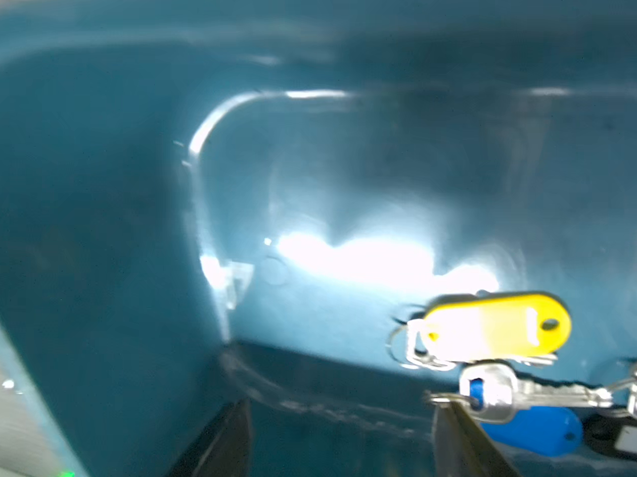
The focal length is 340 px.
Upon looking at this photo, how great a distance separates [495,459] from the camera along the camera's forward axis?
66 millimetres

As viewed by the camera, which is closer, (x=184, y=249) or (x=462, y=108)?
(x=462, y=108)

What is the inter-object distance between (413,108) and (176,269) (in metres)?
0.10

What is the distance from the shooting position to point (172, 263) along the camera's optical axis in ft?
0.42

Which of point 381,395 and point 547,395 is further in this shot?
point 381,395

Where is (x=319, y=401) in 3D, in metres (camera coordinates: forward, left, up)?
(0.160, -0.001, -0.069)

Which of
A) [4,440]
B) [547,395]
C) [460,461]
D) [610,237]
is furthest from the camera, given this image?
[4,440]

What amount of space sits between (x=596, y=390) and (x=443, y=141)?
0.10 m

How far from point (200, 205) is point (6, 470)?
39.5 cm

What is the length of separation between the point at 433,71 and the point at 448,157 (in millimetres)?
23

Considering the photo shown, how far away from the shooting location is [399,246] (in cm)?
11.6

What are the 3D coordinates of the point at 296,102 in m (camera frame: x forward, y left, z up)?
(0.103, 0.006, 0.039)

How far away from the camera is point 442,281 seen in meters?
0.12

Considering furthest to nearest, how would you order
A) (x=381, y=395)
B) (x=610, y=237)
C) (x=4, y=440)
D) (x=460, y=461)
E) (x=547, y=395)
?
(x=4, y=440) → (x=381, y=395) → (x=547, y=395) → (x=610, y=237) → (x=460, y=461)

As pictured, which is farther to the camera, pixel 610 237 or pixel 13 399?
pixel 13 399

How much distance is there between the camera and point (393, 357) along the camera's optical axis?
0.456ft

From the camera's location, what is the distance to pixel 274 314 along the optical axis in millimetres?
147

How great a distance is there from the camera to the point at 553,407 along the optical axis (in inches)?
4.83

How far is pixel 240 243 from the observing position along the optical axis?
0.440ft

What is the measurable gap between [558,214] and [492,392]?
69 mm

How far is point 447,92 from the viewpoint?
9.0 cm

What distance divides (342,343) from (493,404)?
0.06 meters

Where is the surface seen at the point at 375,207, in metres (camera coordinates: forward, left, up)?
(0.112, -0.019, 0.010)
